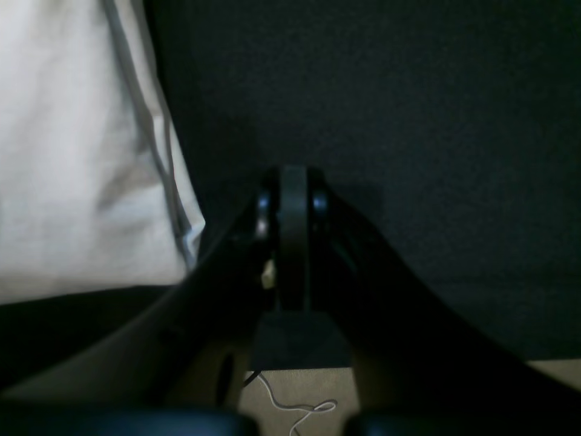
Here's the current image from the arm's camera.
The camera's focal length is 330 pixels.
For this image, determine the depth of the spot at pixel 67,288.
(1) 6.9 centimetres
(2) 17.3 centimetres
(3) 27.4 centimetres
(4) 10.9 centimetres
(2)
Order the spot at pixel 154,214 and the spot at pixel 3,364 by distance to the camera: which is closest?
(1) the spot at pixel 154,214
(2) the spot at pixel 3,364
(1)
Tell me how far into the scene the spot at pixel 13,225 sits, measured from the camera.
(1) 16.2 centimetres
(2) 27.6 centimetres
(1)
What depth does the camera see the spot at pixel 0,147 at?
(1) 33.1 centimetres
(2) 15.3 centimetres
(2)
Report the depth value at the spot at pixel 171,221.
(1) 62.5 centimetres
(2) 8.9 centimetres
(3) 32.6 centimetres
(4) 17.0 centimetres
(4)
